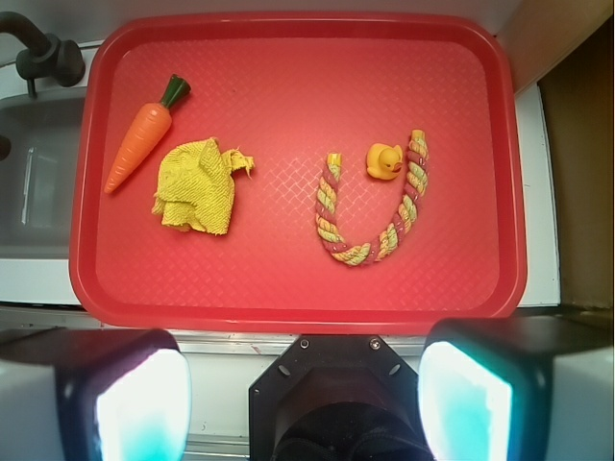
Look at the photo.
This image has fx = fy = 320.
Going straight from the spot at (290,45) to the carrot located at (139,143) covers 6.8 inches.
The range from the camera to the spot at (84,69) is 12.3 inches.
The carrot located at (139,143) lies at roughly 11.0 inches from the camera.
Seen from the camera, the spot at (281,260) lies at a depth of 11.4 inches.
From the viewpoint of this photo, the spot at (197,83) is 12.1 inches away.
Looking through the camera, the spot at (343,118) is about 11.8 inches away.
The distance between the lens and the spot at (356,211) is 11.5 inches.
